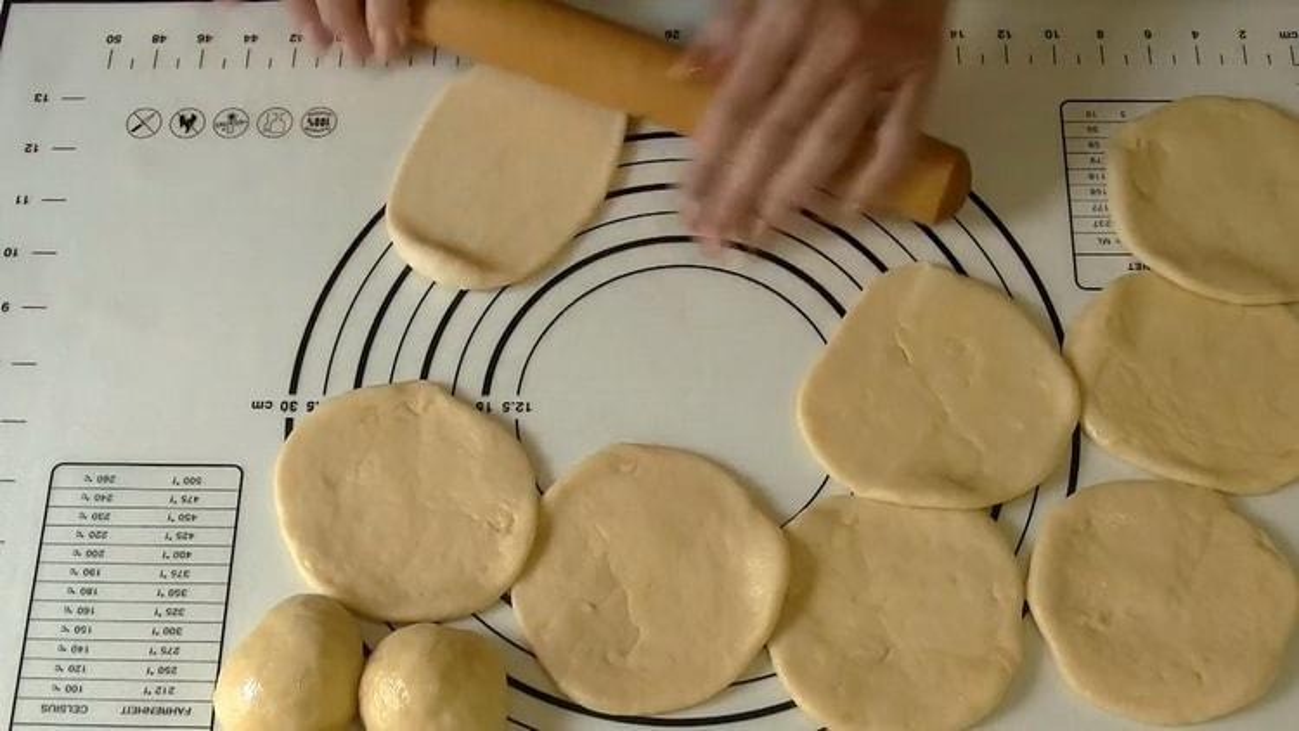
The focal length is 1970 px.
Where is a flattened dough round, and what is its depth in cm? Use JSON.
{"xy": [937, 395], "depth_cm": 75.6}
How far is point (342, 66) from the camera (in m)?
0.833
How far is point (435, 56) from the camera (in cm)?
83.6
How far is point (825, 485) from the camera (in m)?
0.752
